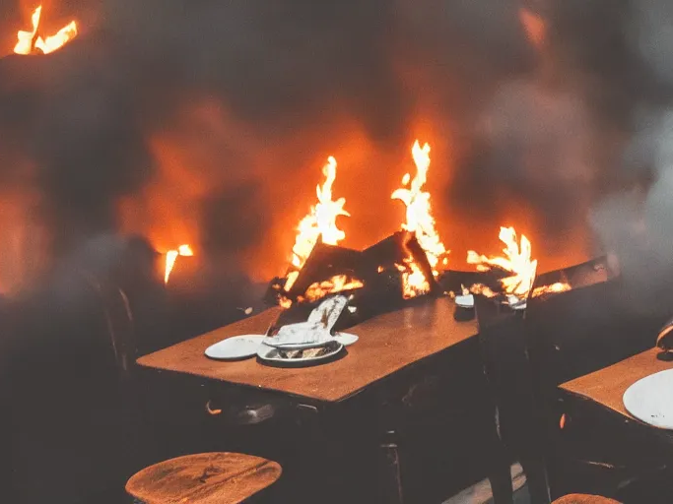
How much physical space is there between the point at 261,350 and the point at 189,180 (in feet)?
6.42

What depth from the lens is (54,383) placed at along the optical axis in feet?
14.1

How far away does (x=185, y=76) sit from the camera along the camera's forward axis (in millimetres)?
4899

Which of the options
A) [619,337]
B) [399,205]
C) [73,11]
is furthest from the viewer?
[399,205]

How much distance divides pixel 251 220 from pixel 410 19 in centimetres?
167

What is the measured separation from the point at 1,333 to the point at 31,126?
107 cm

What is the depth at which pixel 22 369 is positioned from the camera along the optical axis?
4280 mm

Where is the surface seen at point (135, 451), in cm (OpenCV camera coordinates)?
(-98, 97, 411)

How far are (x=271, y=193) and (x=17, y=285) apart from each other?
160cm

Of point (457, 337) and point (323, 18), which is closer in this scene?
point (457, 337)

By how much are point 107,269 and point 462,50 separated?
8.50ft

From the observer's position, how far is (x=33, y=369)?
14.1 feet

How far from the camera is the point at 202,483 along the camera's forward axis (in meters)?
2.95

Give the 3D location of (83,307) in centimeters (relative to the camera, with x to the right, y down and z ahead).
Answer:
(-128, 28, 428)

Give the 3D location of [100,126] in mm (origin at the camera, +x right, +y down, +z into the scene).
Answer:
(-1287, -686, 4621)

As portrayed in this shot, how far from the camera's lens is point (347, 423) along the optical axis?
2.81 metres

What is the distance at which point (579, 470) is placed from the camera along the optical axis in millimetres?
2935

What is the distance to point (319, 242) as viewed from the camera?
13.3 feet

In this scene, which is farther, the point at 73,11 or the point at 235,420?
the point at 73,11

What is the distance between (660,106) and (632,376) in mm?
2594

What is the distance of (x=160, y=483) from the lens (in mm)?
2975

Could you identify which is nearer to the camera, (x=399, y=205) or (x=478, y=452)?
(x=478, y=452)

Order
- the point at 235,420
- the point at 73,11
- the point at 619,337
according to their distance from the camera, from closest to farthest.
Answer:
1. the point at 619,337
2. the point at 235,420
3. the point at 73,11
